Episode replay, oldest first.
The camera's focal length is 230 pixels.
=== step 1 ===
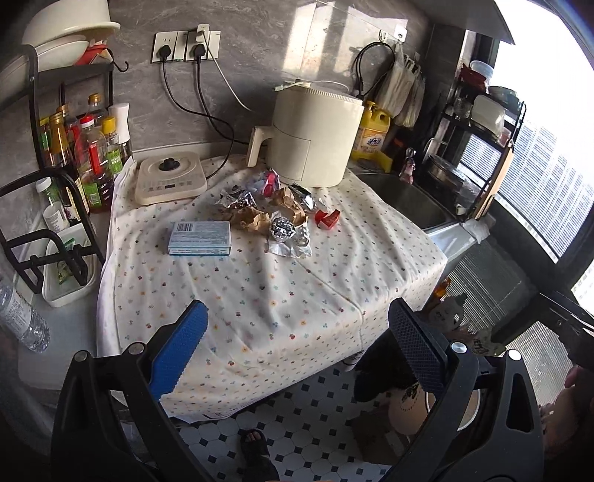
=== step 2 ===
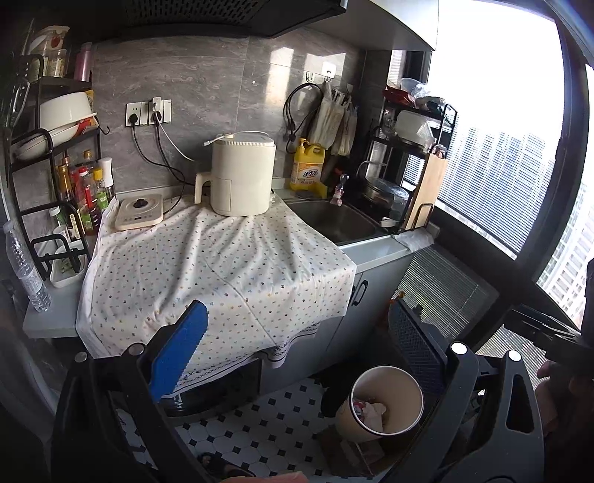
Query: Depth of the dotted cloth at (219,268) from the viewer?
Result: about 20.8 inches
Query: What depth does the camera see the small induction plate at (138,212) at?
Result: about 25.0 inches
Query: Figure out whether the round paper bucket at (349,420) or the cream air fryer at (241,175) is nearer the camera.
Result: the round paper bucket
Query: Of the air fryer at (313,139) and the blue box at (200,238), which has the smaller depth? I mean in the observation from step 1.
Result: the blue box
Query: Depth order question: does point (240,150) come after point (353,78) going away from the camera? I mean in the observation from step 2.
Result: no
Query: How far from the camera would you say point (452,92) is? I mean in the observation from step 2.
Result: about 27.4 inches
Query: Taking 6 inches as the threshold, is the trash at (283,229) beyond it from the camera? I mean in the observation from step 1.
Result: yes
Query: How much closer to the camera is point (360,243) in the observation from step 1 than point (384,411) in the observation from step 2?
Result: 5.3 inches
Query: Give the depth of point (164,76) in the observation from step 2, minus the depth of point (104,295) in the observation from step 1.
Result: 12.6 inches
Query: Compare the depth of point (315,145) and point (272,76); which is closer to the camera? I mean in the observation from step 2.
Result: point (272,76)
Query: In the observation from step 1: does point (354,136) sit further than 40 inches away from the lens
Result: no
